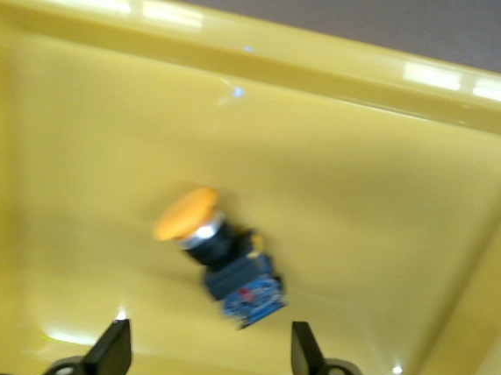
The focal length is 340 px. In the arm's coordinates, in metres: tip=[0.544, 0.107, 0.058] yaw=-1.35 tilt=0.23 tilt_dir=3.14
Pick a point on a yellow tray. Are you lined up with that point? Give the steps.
Yellow tray: at (368, 157)
Going straight down, the gripper lands at: (218, 303)
Error right in the picture ≈ 0.083 m
Error up in the picture ≈ 0.076 m
Picture right, in the arm's axes = (cos(yaw), sin(yaw)) = (cos(-1.35), sin(-1.35)) = (0.219, -0.976)
Picture up, in the arm's axes = (-sin(yaw), cos(yaw)) = (0.976, 0.219)
Move = error right × picture right + error up × picture up = 0.083 × (0.219, -0.976) + 0.076 × (0.976, 0.219) = (0.092, -0.064) m
New position = tip + move = (0.544, 0.107) + (0.092, -0.064) = (0.636, 0.043) m
Length of the move = √(0.092² + (-0.064)²) = 0.112 m
Lined up (within 0.02 m)? 0.112 ≥ 0.02, so no
